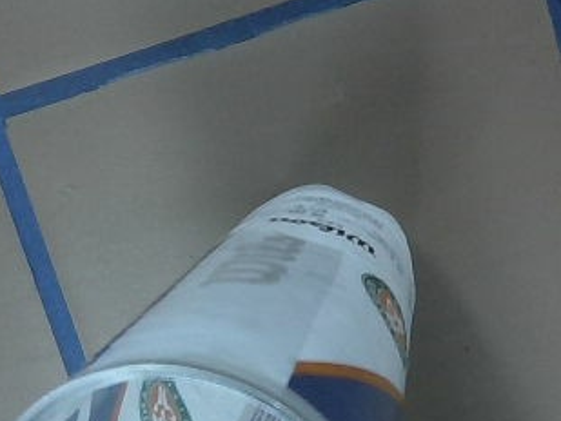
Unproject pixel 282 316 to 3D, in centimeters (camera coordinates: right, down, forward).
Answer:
(0.0, 2.4, 18.5)

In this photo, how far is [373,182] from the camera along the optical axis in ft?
1.184

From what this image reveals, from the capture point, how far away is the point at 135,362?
0.158 metres

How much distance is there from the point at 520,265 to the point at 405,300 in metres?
0.122

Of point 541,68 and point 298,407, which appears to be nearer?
point 298,407

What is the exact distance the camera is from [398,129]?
359mm

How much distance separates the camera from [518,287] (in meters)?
0.362

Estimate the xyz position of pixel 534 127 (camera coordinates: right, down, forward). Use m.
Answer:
(0.108, -0.035, 0.356)

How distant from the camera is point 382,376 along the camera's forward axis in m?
0.192

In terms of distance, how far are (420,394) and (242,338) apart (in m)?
0.215

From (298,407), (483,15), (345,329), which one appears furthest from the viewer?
(483,15)

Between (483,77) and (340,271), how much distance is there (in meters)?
0.167

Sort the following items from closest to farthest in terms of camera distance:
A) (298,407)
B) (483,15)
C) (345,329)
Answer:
(298,407)
(345,329)
(483,15)

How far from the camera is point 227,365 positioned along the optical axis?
0.526ft

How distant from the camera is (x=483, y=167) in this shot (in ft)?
1.176

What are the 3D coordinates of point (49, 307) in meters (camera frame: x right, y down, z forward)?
(-0.101, 0.043, 0.372)

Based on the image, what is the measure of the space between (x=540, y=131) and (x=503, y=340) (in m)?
0.092

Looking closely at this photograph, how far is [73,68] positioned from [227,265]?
18.4cm

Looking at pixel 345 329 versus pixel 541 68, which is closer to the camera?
pixel 345 329

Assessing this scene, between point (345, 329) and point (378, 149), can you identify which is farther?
point (378, 149)

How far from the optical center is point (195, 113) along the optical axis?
362 millimetres

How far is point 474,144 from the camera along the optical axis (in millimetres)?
358
